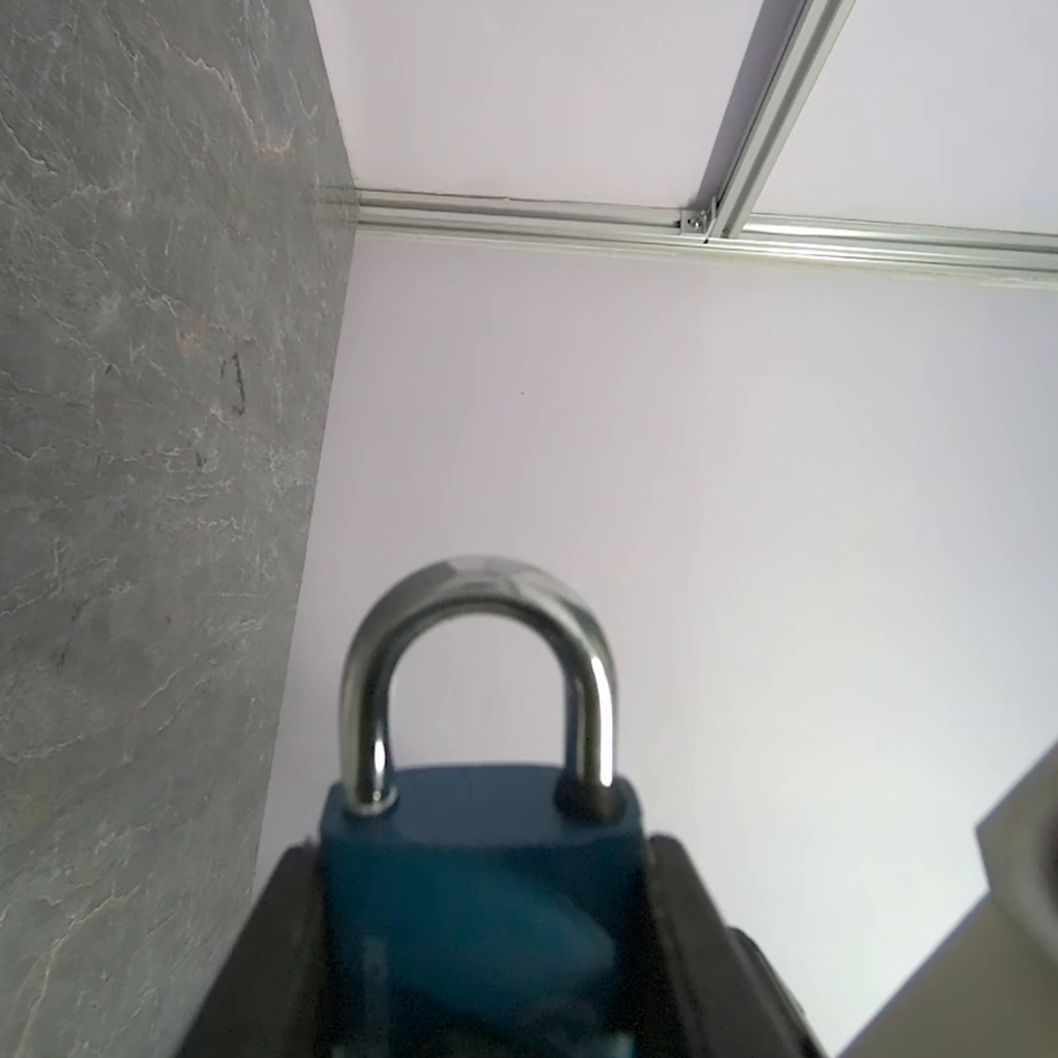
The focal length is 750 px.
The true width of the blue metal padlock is 3.5 cm.
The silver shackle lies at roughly 8.1 cm from the camera.
